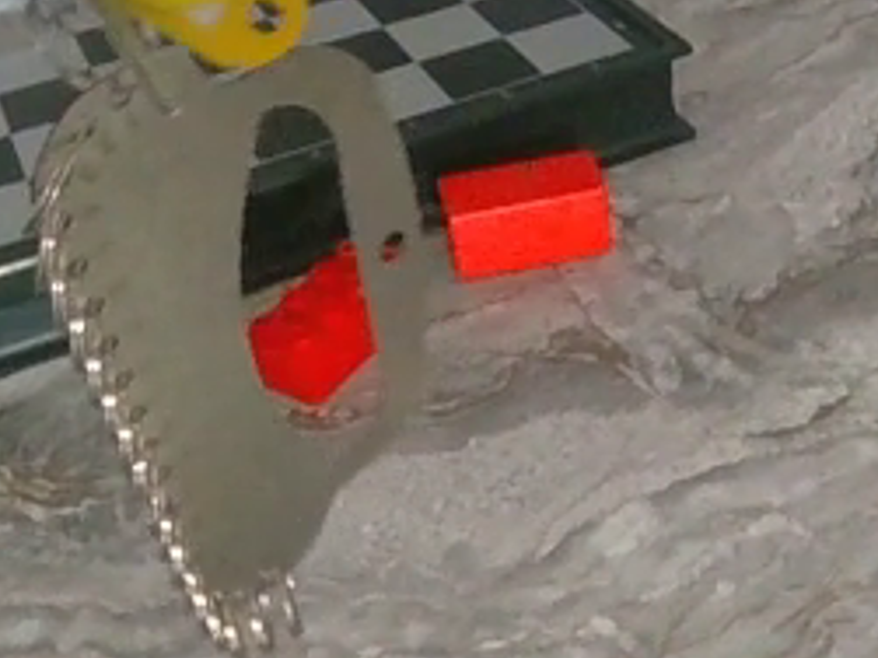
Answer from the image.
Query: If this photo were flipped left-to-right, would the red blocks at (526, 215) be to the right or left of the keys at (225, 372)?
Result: left
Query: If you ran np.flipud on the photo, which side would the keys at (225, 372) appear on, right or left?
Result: left
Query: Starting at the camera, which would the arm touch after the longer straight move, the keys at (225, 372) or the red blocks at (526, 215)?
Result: the red blocks
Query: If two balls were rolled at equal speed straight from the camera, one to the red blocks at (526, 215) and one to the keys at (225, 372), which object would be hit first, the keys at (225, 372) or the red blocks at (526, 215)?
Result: the keys
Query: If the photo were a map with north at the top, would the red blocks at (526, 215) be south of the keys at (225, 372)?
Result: no
